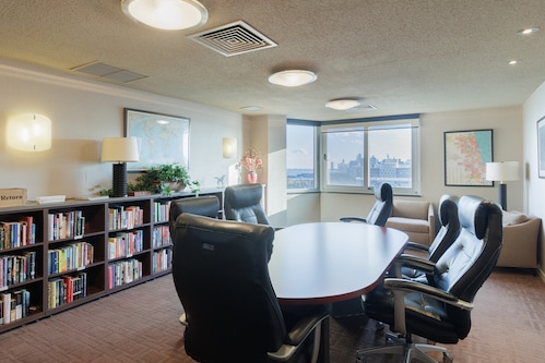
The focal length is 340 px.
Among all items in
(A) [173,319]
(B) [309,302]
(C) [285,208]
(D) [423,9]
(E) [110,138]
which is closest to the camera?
(B) [309,302]

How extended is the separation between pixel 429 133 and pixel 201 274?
6097 millimetres

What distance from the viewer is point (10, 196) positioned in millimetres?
2802

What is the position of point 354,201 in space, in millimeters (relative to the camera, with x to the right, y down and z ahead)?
(1663, 412, 7062)

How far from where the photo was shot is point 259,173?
6455 millimetres

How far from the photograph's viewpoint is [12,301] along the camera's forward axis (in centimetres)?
276

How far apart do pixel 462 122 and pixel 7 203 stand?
262 inches

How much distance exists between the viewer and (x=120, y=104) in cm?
415

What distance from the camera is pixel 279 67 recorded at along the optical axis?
3.44 metres

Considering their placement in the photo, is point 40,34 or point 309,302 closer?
point 309,302

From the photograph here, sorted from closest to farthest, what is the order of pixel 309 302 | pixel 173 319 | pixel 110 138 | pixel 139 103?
pixel 309 302 → pixel 173 319 → pixel 110 138 → pixel 139 103

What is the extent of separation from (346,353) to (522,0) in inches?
101

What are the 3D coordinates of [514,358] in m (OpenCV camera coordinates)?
(1.72, 1.26, 2.48)

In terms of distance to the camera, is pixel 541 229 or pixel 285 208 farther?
pixel 285 208

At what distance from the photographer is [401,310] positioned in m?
1.99

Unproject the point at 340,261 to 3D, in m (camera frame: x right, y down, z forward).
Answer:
(0.45, 0.54, 2.29)

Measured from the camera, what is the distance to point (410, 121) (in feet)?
21.5

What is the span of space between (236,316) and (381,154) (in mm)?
6060

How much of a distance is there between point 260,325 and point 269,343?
95mm

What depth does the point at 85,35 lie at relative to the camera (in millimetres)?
2554

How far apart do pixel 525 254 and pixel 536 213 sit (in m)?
0.63

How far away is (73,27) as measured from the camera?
2420 millimetres
